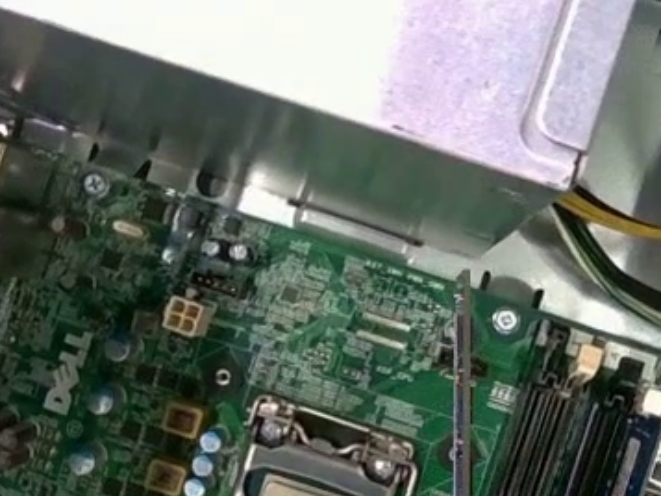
Prompt: Tell me how far into the scene point <567, 313> sits, measured from the camera. In mm, please. Tell me briefly.
Response: 227 mm or so.

Prompt: Depth reading at point <476, 163>, in mm? Tell me briefly.
Response: The depth is 84 mm.

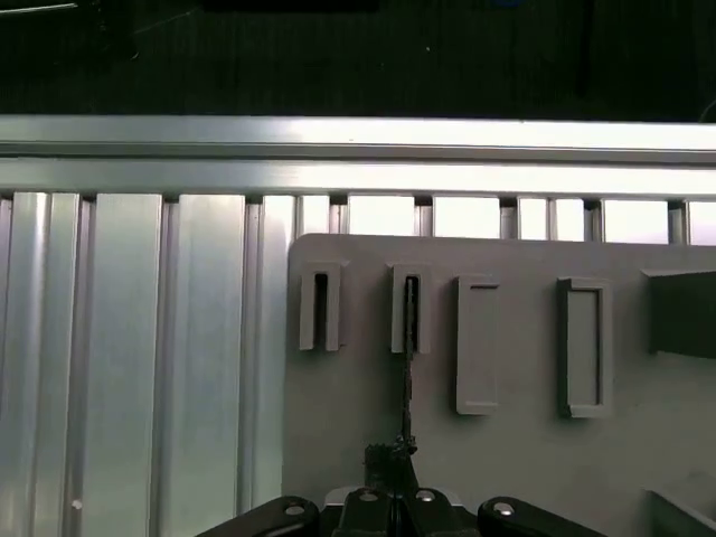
Prompt: Tell me how far into the scene point <680, 326> sits, measured from the camera. In mm, please. Tell me briefly.
Response: 177 mm or so.

Prompt: Depth reading at point <103, 459>, in mm? Tell me briefly.
Response: The depth is 200 mm.

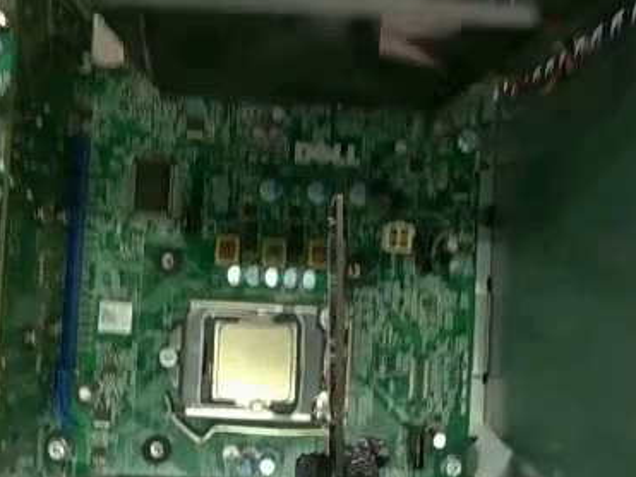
Prompt: Tell me how far into the scene point <146, 283> sits, measured from the camera. In mm, please. Tell me briefly.
Response: 273 mm or so.

Prompt: Depth reading at point <547, 124>, in mm? Tell me briefly.
Response: The depth is 238 mm.

